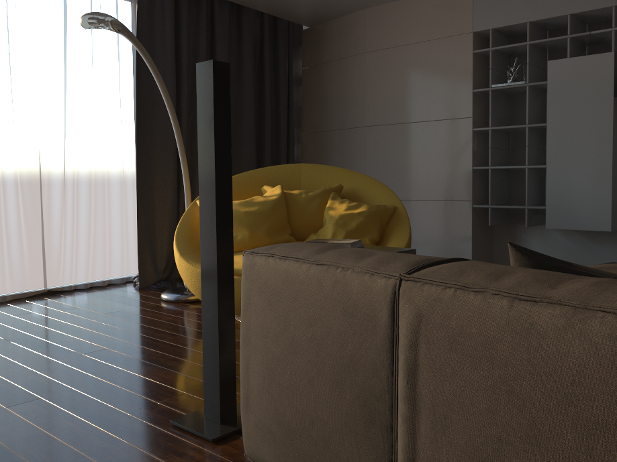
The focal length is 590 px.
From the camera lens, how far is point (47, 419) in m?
2.27

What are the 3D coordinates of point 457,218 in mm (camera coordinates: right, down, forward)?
(1272, -103, 4947)

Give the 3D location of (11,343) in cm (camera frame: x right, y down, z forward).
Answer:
(-159, 60, 337)

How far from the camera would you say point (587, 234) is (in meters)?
4.54

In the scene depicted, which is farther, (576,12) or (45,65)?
(45,65)

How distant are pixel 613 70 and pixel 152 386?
3.61 meters

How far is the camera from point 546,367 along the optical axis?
0.94 meters

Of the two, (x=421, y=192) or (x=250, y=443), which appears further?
(x=421, y=192)

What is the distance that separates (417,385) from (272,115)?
17.2 ft

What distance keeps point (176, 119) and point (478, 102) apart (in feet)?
8.01

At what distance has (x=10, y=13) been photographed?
448 cm

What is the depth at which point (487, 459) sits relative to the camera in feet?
3.37

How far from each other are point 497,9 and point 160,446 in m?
4.08

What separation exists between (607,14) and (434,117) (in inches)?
61.4

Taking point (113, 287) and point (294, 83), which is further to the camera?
point (294, 83)

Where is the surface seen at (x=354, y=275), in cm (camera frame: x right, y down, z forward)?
(11, 10, 137)

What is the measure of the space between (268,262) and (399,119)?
154 inches

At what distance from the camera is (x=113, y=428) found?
217 cm

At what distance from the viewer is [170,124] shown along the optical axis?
508cm

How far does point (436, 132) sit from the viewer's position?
5042mm

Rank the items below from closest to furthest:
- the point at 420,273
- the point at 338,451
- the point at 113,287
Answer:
1. the point at 420,273
2. the point at 338,451
3. the point at 113,287

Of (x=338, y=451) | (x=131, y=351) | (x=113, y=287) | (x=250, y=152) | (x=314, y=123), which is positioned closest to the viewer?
(x=338, y=451)

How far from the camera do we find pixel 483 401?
104 cm
